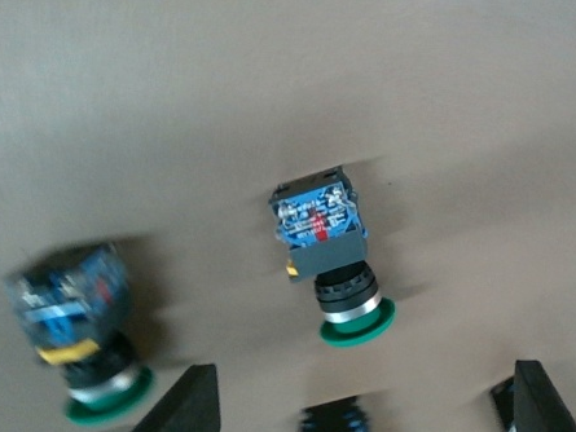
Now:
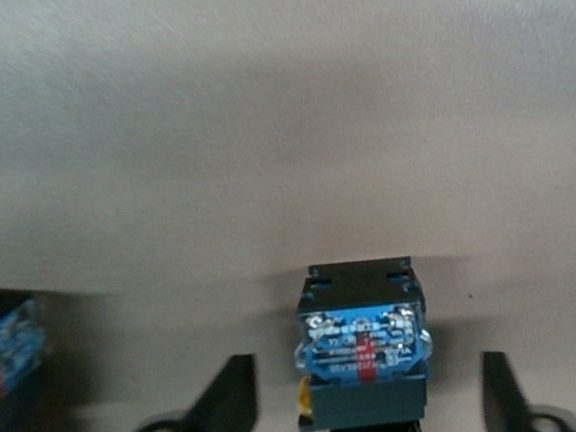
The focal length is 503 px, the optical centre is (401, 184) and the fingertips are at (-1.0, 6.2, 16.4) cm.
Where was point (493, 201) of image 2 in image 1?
[398, 124]
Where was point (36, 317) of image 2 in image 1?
[116, 252]
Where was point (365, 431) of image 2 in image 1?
[331, 274]
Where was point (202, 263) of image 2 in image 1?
[212, 197]
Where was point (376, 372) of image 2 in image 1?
[326, 233]
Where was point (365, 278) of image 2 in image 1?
[310, 180]
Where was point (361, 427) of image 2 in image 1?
[328, 271]
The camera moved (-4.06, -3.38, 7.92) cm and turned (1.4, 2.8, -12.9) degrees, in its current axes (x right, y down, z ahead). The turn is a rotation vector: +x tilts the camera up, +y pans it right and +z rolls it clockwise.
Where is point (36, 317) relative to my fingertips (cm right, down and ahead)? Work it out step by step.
In image 1: (116, 252)
Lens distortion: small
Without the rotation = (116, 252) rotated by (-1.4, -2.8, 12.9) degrees = (72, 196)
Parallax in y = 196 - 317 = -121 px
Pixels from centre = 196 - 184 = 12 px
Depth = (focal length * move down - pixels from centre * move ahead) / parallax = (503 * (-3.38) - 12 * 7.92) / (-121) = (-1700.14 - 95.04) / (-121) = -1795.18 / (-121) = 14.8 cm
Right of the camera = (x - centre x) * depth / focal length = (36 - 401) * 14.8 / 503 = -10.7 cm
Down from the camera = (y - centre y) * depth / focal length = (317 - 184) * 14.8 / 503 = 3.9 cm
Offset = (right, down, depth) - fingertips = (-10.7, 3.9, 14.8) - (-1.0, 6.2, 16.4) = (-9.7, -2.3, -1.6) cm
Between the fingers? no
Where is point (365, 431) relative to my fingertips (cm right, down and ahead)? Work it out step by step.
In image 1: (331, 274)
Lens distortion: small
Without the rotation = (331, 274) rotated by (-1.4, -2.8, 12.9) degrees = (286, 267)
Parallax in y = 267 - 431 = -164 px
Pixels from centre = 267 - 184 = 83 px
Depth = (focal length * move down - pixels from centre * move ahead) / parallax = (503 * (-3.38) - 83 * 7.92) / (-164) = (-1700.14 - 657.36) / (-164) = -2357.5 / (-164) = 14.4 cm
Right of the camera = (x - centre x) * depth / focal length = (365 - 401) * 14.4 / 503 = -1.0 cm
Down from the camera = (y - centre y) * depth / focal length = (431 - 184) * 14.4 / 503 = 7.1 cm
Offset = (right, down, depth) - fingertips = (-1.0, 7.1, 14.4) - (-1.0, 6.2, 16.4) = (0.0, 0.9, -2.0) cm
Between the fingers? yes
